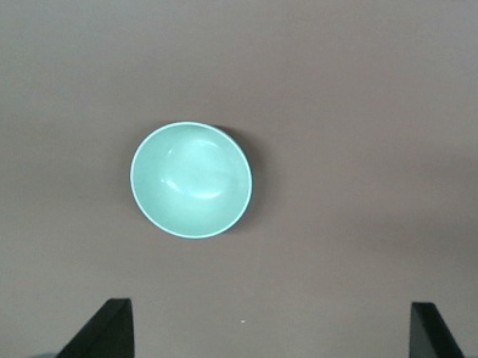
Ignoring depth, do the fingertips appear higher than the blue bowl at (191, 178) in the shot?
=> No.
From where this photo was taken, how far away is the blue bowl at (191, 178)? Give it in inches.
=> It's roughly 22.4 in from the lens.
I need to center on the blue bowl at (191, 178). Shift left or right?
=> The answer is left.
